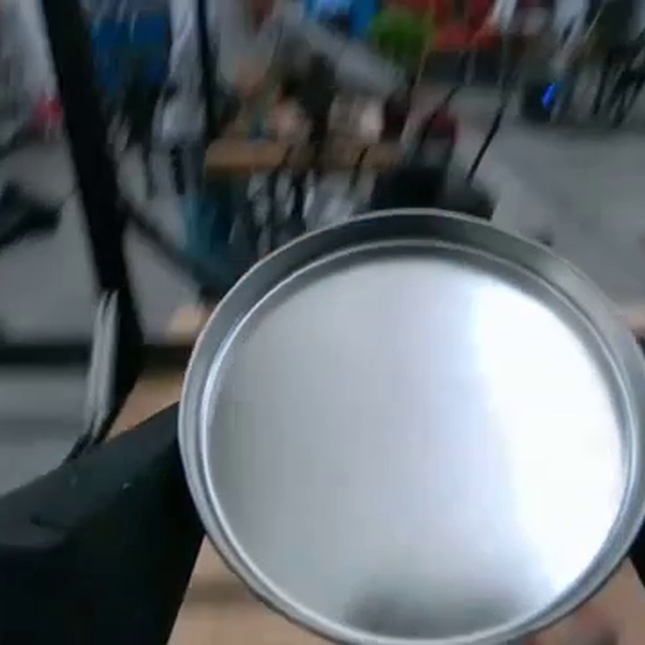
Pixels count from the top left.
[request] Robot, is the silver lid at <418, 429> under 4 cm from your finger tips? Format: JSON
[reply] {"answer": true}
